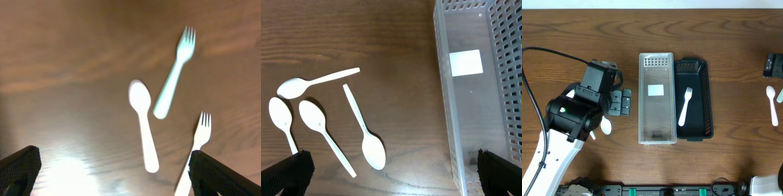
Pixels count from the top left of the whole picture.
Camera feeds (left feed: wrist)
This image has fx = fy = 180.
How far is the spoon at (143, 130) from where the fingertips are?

about 21.7 cm

